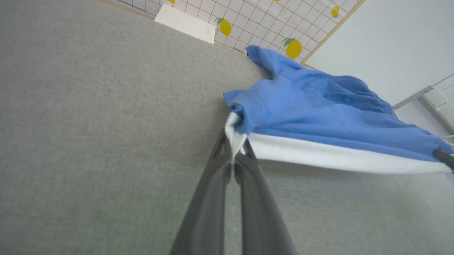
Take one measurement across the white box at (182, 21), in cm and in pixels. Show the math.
Physical size ≈ 22.3 cm
Edge pixels: (158, 11), (214, 35)
Size in the image = sqrt((214 - 158)^2 + (35 - 11)^2) = 61 px
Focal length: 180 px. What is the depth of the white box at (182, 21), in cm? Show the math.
Distance from the camera = focal length * physical size / size in the image = 180 * 22.3 / 61 = 65.8 cm
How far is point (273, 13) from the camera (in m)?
0.69
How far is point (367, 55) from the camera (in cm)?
104.0
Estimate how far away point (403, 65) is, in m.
1.09
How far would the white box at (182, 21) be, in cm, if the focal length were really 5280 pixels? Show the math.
Distance from the camera = focal length * physical size / size in the image = 5280 * 22.3 / 61 = 1930.2 cm
